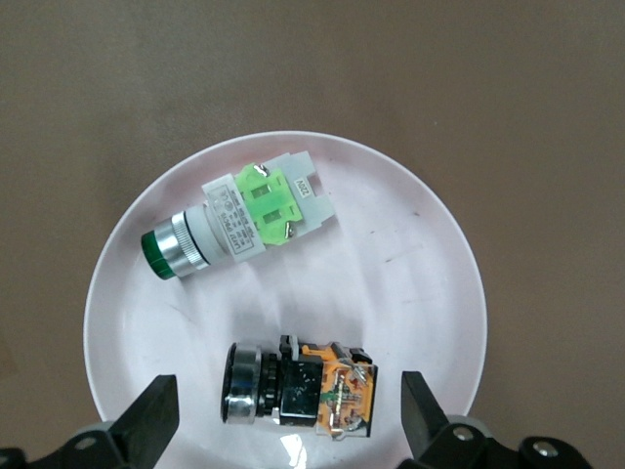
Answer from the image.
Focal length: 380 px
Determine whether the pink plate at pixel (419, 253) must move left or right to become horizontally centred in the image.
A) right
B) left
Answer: B) left
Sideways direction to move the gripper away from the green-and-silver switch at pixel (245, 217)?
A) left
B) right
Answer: B) right
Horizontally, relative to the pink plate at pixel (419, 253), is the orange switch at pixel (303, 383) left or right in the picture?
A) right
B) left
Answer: B) left
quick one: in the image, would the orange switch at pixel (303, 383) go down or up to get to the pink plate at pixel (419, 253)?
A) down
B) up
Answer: B) up
